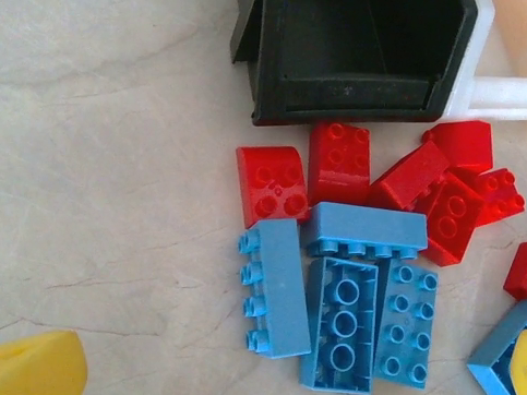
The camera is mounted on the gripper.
Gripper aimed at the studded plastic bricks @ 362,229, within 3 centimeters?
A: Yes
B: No
Answer: B
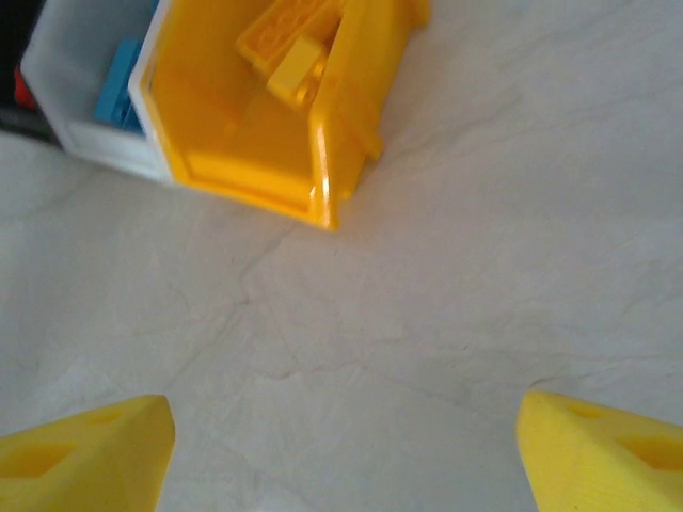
Gripper aimed at the yellow bin @ 215,118, within 3.8 centimeters?
A: Yes
B: No
Answer: B
